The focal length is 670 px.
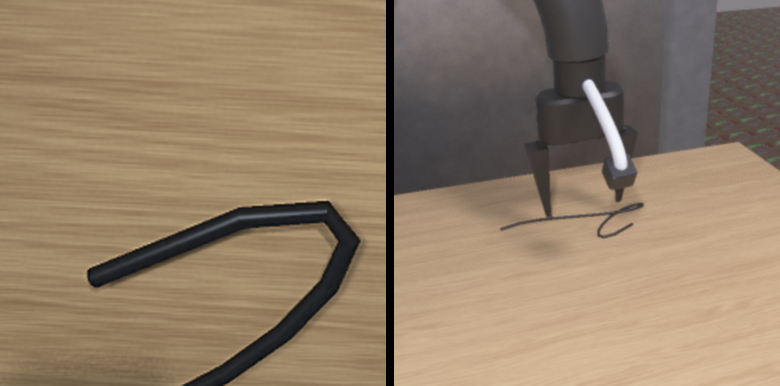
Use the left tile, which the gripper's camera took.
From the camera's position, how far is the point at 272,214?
12.6cm

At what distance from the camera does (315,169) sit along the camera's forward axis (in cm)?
12.4

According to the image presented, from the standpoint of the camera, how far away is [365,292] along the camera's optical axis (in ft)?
0.438

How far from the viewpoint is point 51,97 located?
0.131m

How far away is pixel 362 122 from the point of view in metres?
0.118

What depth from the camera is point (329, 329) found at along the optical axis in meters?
0.140

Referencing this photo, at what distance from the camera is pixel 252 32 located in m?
0.116

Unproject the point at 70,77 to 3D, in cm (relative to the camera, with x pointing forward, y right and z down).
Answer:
(12.8, -2.0, -2.0)

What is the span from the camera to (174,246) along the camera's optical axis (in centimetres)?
13.4

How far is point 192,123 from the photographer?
126 millimetres
